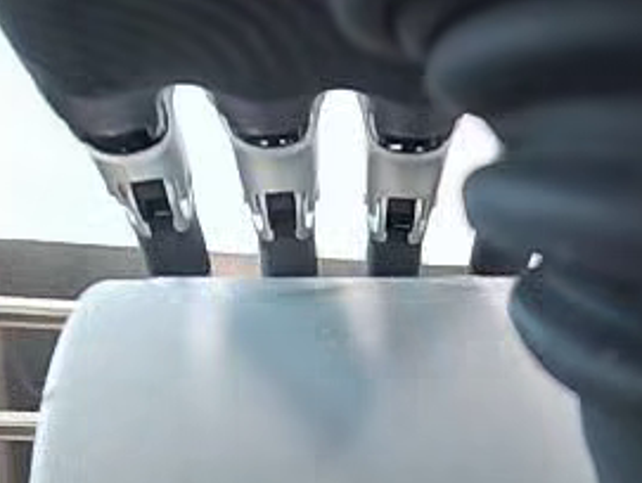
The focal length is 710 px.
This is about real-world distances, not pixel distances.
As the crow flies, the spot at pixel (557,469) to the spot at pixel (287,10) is 56 mm.
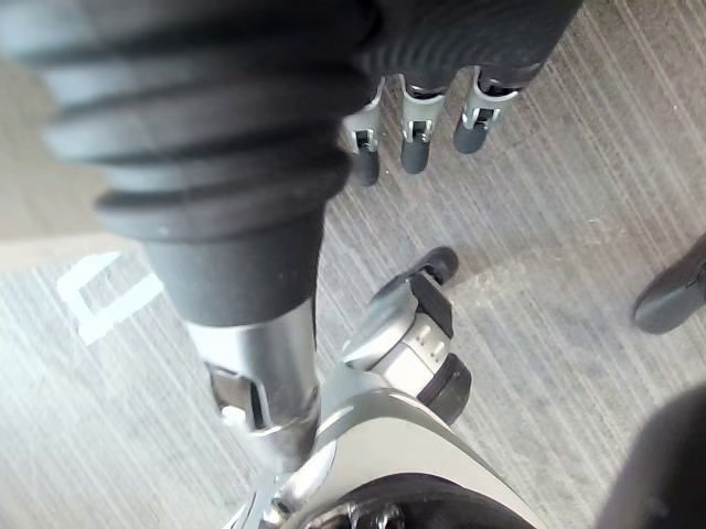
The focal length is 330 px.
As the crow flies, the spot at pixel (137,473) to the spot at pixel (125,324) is 363 mm.
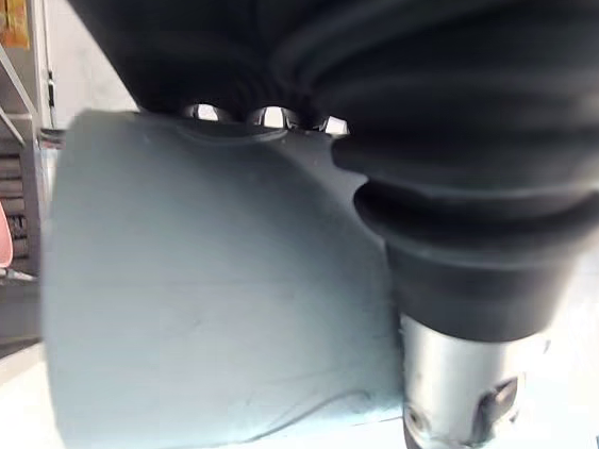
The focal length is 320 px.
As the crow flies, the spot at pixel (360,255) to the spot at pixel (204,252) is 37 mm.
